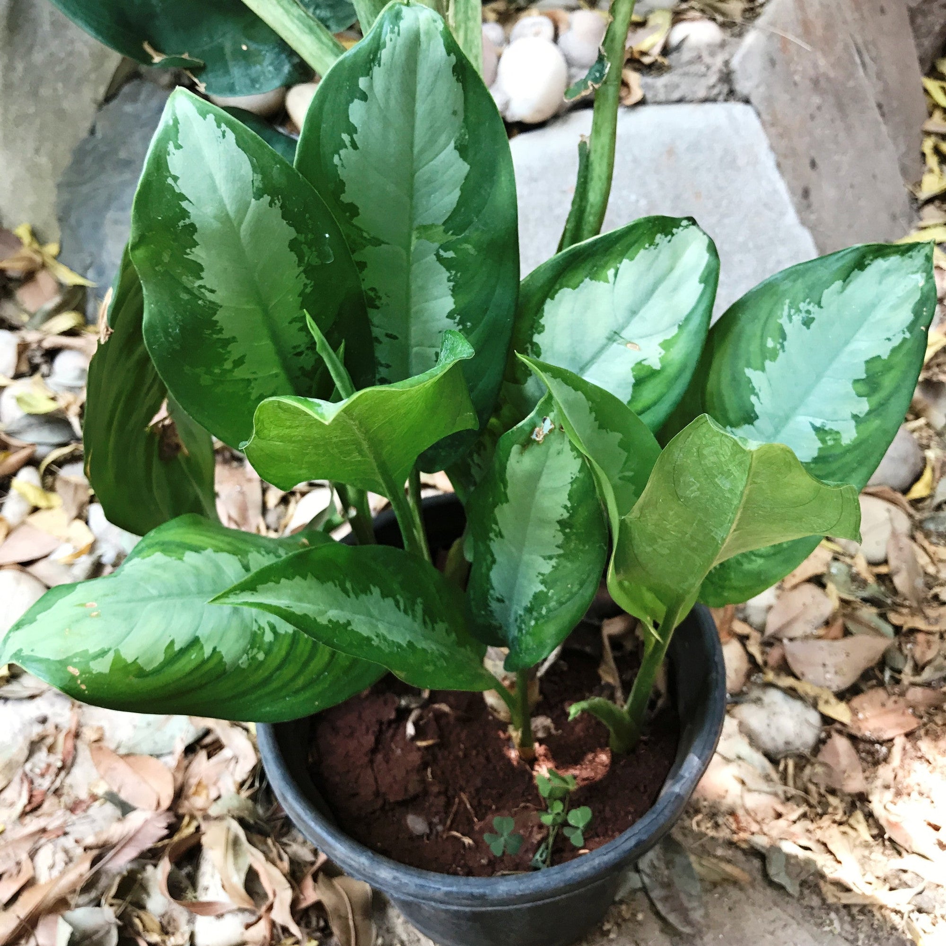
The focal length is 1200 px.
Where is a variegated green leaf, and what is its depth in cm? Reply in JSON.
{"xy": [815, 374], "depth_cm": 55.1}
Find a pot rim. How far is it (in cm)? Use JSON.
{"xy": [513, 884], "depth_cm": 57.9}
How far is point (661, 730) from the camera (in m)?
0.694
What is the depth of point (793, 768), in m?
0.853
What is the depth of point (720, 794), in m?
0.833
